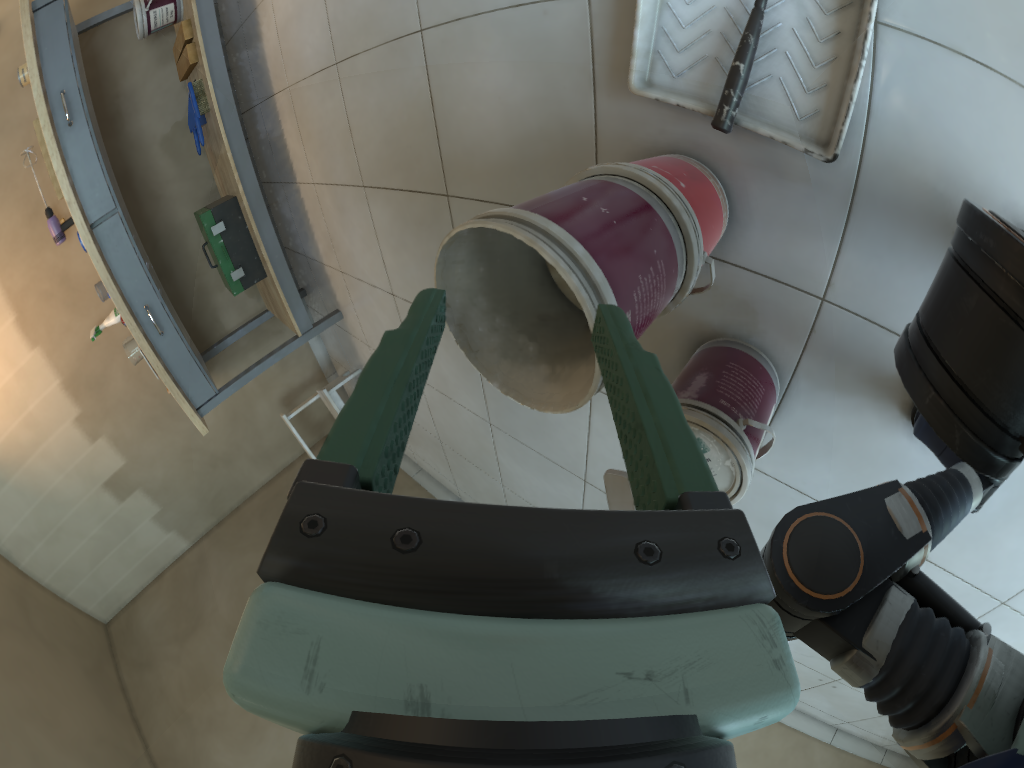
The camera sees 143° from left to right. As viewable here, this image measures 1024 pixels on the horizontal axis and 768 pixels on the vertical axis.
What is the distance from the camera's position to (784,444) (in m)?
0.65

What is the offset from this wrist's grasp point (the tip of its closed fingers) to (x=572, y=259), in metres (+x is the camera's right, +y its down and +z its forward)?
(0.039, -0.059, 0.114)

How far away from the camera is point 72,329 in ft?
3.77

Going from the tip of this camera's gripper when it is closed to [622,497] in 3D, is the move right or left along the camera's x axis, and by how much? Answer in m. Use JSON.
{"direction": "right", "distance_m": 0.097}

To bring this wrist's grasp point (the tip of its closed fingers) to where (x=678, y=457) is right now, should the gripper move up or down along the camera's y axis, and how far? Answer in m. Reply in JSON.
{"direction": "down", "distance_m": 0.046}

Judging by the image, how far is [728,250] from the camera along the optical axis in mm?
538

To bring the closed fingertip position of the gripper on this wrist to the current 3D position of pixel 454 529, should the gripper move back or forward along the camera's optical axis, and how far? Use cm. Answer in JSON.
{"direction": "back", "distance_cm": 10.7}

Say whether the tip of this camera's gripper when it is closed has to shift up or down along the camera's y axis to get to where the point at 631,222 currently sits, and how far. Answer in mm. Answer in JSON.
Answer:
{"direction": "up", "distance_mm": 113}

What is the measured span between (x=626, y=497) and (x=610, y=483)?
0.02 metres

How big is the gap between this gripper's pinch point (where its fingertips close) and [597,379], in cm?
16.0

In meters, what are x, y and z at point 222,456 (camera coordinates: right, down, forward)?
(-1.828, 0.458, 2.122)

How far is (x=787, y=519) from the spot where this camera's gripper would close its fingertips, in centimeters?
32.6

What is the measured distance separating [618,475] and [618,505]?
0.04 m

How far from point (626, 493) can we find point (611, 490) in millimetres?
15

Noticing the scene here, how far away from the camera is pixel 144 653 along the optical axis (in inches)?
57.12

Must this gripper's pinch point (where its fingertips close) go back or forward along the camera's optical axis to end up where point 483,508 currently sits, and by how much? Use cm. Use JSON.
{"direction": "back", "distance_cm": 10.3}

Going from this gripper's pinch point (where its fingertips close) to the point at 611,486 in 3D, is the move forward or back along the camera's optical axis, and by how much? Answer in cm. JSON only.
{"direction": "forward", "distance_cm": 18.8}

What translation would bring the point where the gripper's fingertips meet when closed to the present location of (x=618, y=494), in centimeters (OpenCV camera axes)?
(9.3, 12.9, 19.0)

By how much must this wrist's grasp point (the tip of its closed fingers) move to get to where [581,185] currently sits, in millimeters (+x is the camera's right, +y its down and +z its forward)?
(64, -164, 197)

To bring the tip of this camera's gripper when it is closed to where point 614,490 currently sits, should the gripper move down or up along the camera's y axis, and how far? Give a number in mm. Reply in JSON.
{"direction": "down", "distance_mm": 125}
